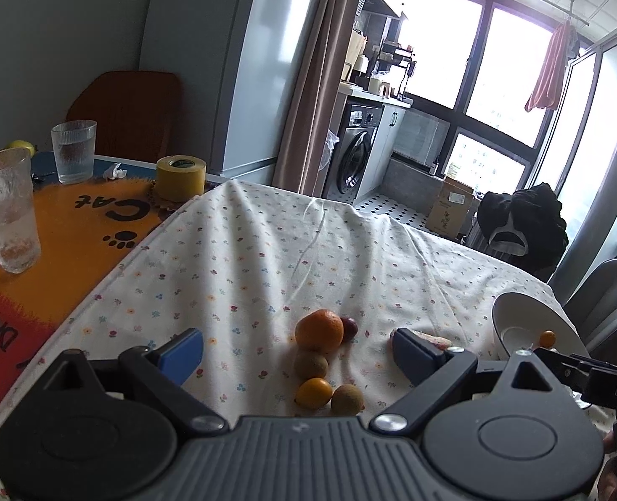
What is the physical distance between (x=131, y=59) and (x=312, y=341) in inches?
50.55

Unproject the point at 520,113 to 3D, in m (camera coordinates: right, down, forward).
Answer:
(1.868, -1.208, 2.088)

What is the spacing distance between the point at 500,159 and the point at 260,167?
7.674 feet

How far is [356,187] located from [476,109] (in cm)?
140.5

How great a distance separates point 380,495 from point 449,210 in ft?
8.688

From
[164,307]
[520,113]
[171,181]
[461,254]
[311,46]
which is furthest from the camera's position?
[520,113]

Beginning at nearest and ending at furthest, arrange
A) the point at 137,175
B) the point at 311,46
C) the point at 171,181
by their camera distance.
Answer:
the point at 171,181, the point at 137,175, the point at 311,46

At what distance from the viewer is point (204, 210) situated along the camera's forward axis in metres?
0.404

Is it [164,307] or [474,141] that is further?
[474,141]

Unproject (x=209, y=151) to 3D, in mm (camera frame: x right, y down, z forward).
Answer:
(-321, -326, 950)

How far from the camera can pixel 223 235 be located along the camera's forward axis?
0.389m

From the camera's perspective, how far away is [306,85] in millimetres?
1106

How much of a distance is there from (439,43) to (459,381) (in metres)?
3.118

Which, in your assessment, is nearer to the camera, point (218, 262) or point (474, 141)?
point (218, 262)

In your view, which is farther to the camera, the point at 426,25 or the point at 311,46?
the point at 426,25

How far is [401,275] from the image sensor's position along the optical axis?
0.420 metres

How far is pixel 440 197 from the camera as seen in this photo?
7.903 ft

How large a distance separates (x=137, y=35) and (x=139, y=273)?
1.163 m

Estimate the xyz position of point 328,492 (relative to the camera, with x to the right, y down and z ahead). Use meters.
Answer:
(0.004, 0.040, 0.041)

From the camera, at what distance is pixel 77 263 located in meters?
0.285

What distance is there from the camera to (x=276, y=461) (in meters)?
0.048

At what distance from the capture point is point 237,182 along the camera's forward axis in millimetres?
547

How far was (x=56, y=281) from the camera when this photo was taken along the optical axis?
25.3cm
